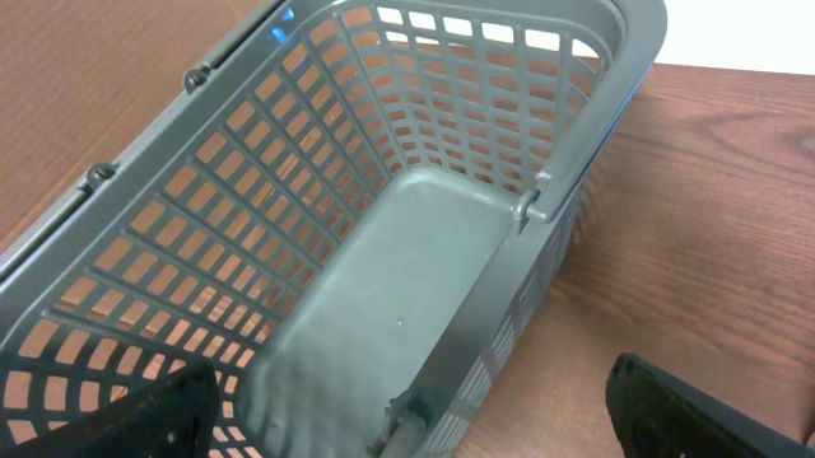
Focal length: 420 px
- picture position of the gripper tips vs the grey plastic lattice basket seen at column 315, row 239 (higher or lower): lower
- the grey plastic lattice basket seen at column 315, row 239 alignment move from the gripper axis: 11 centimetres to the left, 14 centimetres down
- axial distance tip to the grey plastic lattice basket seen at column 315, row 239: 33 centimetres
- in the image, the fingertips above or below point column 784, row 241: below
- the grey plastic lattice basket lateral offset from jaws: 11 centimetres to the left
